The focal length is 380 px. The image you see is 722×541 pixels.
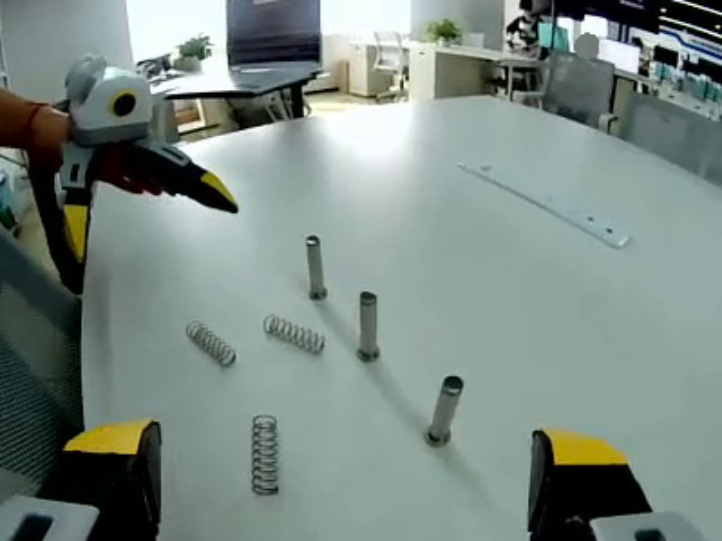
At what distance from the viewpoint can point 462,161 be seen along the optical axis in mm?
608

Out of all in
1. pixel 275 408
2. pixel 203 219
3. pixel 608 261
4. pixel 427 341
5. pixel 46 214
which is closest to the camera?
pixel 275 408

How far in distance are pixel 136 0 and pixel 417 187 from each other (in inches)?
167.21

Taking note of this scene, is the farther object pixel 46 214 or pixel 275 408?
pixel 46 214

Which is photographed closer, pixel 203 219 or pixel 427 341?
pixel 427 341

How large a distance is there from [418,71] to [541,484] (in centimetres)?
411.4

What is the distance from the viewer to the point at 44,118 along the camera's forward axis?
0.255 m

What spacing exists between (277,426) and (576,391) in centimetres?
21.6

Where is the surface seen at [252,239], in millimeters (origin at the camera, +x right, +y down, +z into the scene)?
(-122, -34, 417)

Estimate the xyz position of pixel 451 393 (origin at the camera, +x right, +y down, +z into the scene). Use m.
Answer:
(0.048, 0.065, 0.191)

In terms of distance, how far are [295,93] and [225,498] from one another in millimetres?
1013

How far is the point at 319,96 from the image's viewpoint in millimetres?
4480

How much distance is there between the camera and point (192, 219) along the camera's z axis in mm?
458

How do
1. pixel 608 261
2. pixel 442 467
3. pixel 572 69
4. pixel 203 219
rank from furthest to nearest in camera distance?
pixel 572 69 → pixel 203 219 → pixel 608 261 → pixel 442 467

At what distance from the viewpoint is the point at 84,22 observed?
251.4 centimetres

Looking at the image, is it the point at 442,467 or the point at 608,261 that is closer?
the point at 442,467

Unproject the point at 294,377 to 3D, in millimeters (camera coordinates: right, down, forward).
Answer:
(-47, 78, 266)

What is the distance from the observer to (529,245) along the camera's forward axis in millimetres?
404

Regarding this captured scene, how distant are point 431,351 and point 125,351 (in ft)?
0.824

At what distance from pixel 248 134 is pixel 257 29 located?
384 mm

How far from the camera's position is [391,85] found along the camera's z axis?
4.357m

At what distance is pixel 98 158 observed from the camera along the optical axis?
0.284 m

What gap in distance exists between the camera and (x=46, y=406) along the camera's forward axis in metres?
0.215
